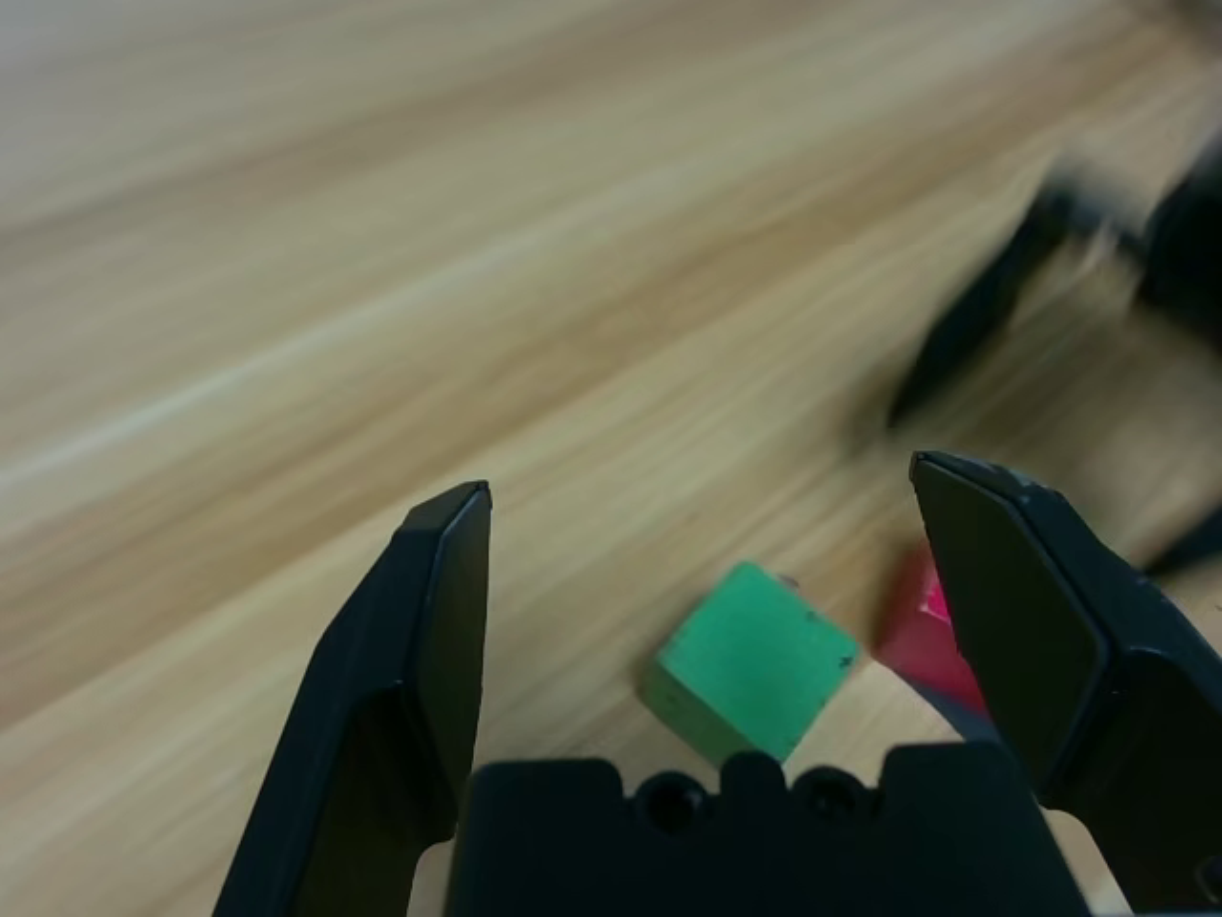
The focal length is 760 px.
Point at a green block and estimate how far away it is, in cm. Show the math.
Location: (753, 667)
Endpoints: (692, 744), (805, 602)
Size in the image = sqrt((805 - 692)^2 + (744 - 602)^2) = 181 px
True size ≈ 5.0 cm
Depth = focal length * true size / size in the image = 760 * 5.0 / 181 = 21.0 cm
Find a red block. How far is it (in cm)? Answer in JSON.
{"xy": [919, 650], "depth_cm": 22.1}
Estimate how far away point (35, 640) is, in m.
0.217
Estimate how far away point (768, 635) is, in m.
0.199
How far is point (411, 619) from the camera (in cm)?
8.4
